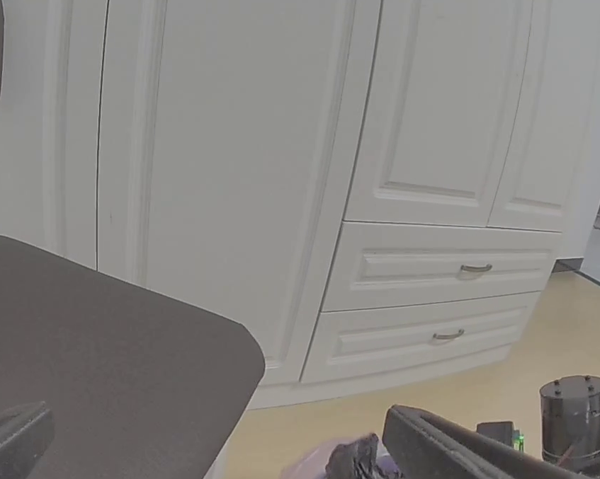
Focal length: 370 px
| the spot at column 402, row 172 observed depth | 66.0 centimeters. |
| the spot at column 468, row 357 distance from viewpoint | 103.0 centimeters. |
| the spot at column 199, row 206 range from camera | 52.7 centimeters. |
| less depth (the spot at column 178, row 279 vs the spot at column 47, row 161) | The spot at column 47, row 161. |
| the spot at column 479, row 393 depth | 97.7 centimeters. |
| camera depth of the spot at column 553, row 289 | 193.8 centimeters. |
